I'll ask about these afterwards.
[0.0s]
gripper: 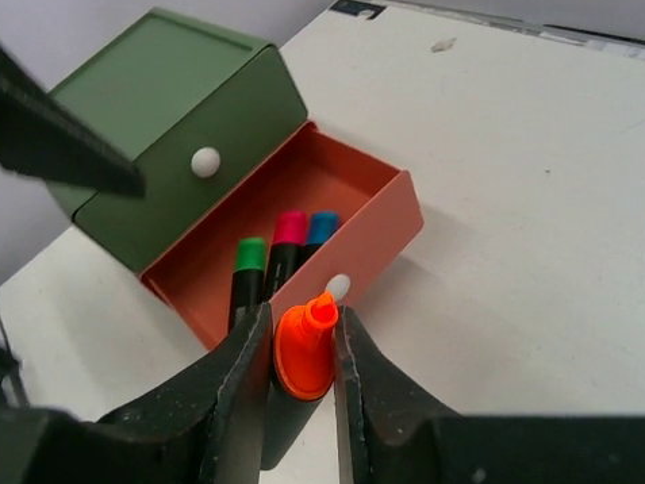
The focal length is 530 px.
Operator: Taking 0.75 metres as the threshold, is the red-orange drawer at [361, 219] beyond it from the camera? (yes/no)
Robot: no
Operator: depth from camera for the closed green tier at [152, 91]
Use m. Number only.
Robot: 0.418
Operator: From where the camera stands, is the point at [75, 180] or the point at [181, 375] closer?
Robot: point at [181, 375]
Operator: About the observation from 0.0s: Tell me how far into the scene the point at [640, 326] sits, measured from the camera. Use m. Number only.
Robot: 0.378
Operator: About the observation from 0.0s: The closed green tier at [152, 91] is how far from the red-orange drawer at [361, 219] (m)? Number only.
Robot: 0.198
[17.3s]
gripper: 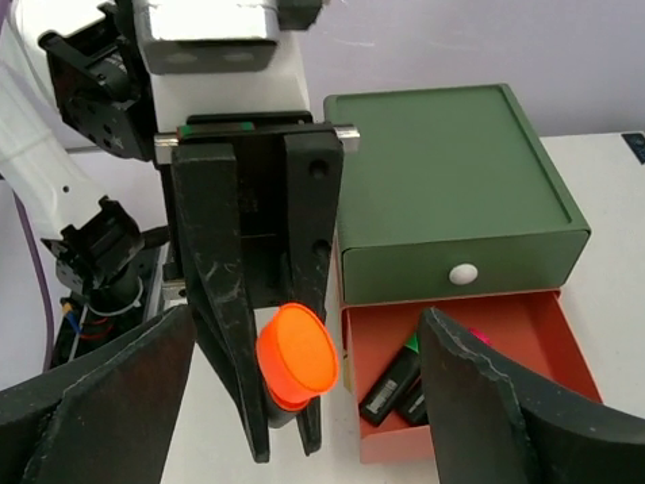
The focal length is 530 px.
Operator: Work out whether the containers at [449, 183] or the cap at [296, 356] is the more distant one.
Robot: containers
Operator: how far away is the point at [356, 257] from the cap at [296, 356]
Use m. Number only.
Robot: 0.251
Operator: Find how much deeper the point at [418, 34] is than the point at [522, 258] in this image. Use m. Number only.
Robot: 0.337
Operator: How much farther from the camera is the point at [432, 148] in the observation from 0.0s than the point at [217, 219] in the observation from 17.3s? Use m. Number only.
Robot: 0.380
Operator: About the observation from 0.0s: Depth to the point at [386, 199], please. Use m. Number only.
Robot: 0.369
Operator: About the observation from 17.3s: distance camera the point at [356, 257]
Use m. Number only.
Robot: 0.390
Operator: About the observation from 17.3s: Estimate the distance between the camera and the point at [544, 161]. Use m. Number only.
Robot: 0.438
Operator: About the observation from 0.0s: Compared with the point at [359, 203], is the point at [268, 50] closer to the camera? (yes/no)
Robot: yes
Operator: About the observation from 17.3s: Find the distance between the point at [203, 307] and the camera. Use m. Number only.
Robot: 0.222
